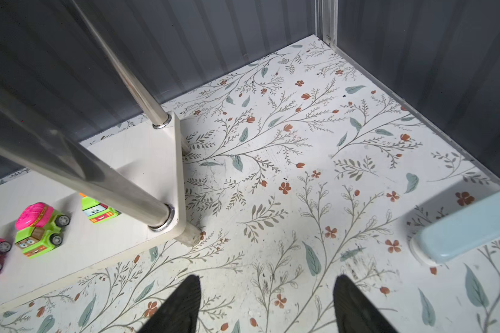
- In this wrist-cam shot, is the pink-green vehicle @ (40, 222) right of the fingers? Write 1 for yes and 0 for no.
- 0
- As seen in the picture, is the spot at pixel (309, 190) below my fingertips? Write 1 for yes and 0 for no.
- 0
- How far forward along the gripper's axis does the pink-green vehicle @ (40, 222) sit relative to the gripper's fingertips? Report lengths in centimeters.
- about 11.5 cm
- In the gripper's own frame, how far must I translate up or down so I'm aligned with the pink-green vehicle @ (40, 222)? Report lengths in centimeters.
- down by 6.1 cm
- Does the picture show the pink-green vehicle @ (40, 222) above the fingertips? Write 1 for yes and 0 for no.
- 1
